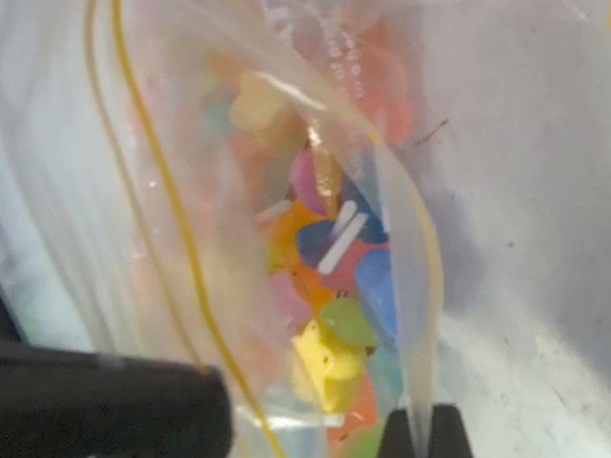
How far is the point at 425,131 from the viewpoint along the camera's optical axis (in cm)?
13.2

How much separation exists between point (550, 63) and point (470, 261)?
4.9 centimetres

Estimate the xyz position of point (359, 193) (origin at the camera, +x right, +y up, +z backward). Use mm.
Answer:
(15, 9, -140)

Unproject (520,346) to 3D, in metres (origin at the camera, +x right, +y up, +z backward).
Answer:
(0.050, -0.025, -0.122)

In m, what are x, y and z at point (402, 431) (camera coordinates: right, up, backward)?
(0.016, -0.030, -0.090)

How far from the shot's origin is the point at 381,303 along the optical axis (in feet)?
0.45

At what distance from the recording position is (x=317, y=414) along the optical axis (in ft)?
0.51

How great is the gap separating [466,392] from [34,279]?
0.30 metres

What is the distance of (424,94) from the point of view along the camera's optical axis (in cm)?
13.1

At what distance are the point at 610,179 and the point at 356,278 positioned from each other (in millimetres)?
66

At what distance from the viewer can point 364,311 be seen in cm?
14.1

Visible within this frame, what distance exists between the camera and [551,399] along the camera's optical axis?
0.12 m

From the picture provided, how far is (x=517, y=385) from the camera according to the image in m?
0.12

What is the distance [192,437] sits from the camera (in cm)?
10.9

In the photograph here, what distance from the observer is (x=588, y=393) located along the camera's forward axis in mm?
112

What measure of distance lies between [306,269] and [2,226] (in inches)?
12.42

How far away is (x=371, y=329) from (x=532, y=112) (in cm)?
6.5
